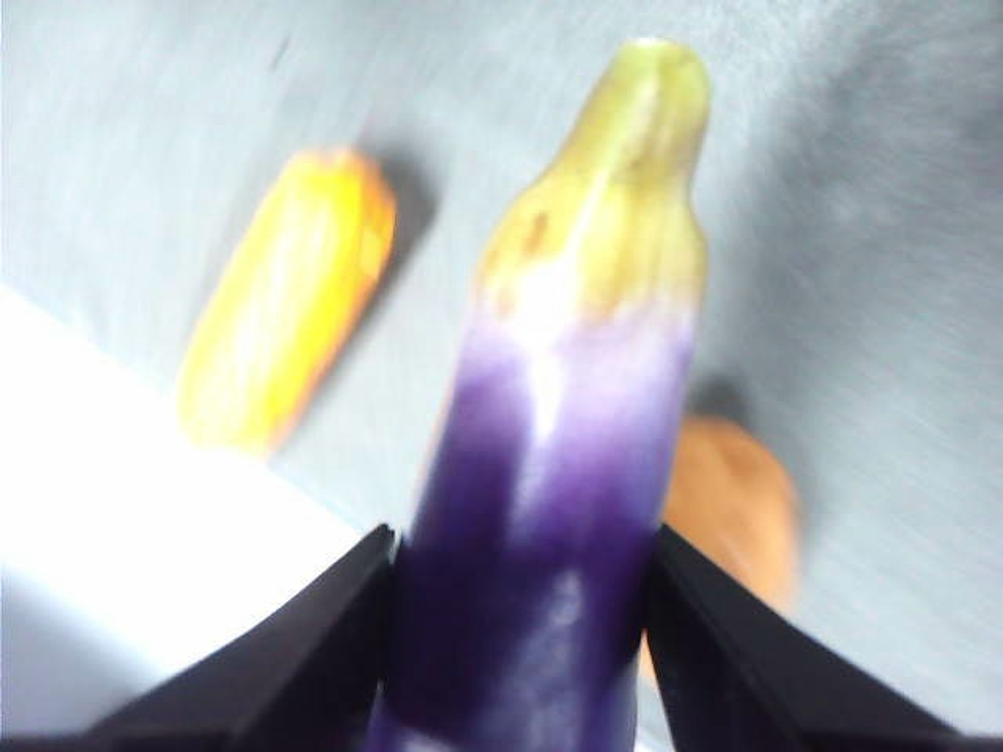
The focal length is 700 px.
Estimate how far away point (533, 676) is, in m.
0.092
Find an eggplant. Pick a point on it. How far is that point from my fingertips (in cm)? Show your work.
Where the fingertips would meet: pixel (519, 543), depth ≈ 12.3 cm
Eggplant: pixel (524, 555), depth ≈ 9.3 cm
Forward = object depth - fingertip depth = 9.3 - 12.3 = -3.0 cm
Right of the fingertips ≈ 0.0 cm
Down from the fingertips ≈ -0.6 cm
Distance = √(forward² + right² + down²) = √((-3.0)² + 0.0² + (-0.6)²) = 3.1 cm
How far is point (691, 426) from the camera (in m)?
0.251
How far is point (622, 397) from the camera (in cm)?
9.5
